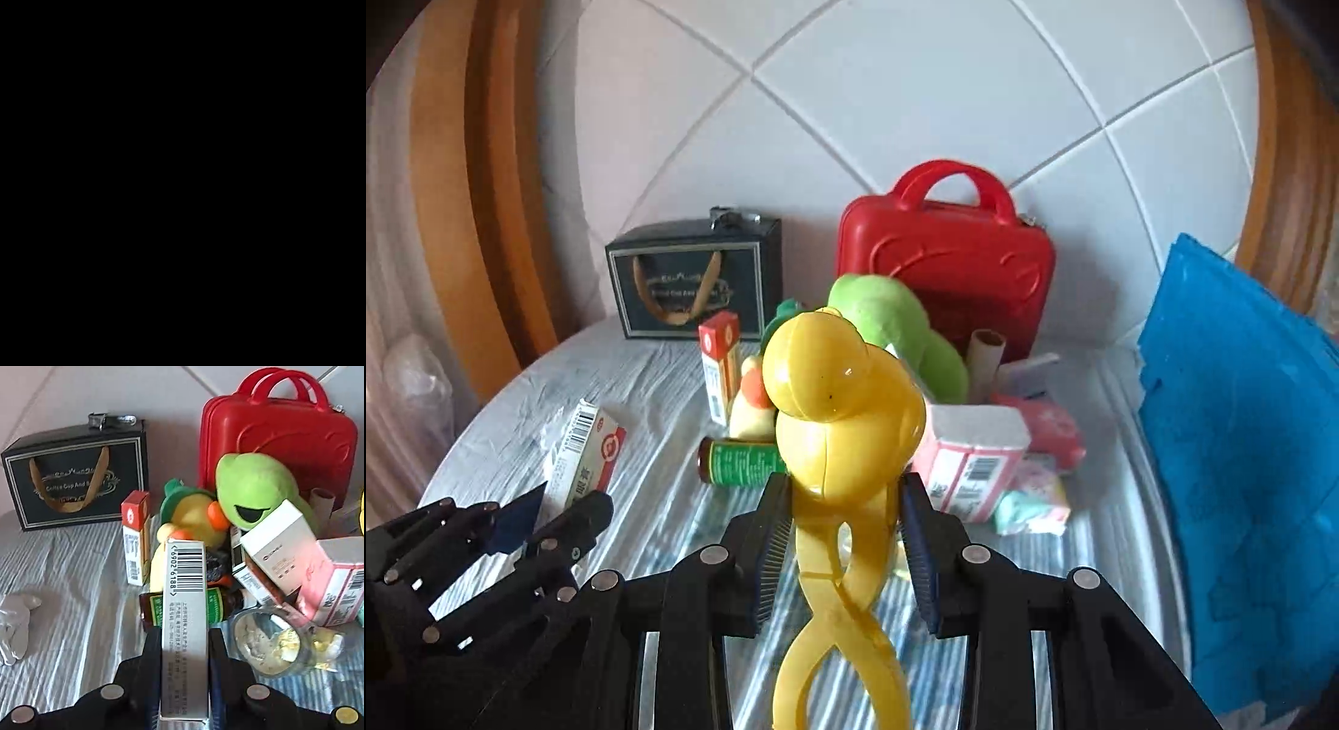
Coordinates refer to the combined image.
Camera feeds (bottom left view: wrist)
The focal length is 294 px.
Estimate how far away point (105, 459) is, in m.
0.470
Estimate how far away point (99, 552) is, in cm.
49.0
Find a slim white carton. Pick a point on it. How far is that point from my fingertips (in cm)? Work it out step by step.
Where the fingertips would meet: pixel (181, 638), depth ≈ 13.1 cm
Slim white carton: pixel (184, 620), depth ≈ 10.7 cm
Forward = object depth − fingertip depth = 10.7 − 13.1 = -2.4 cm
Right of the fingertips ≈ 0.1 cm
Down from the fingertips ≈ -1.3 cm
Total distance = √(forward² + right² + down²) = √((-2.4)² + 0.1² + (-1.3)²) = 2.7 cm
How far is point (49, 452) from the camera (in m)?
0.455
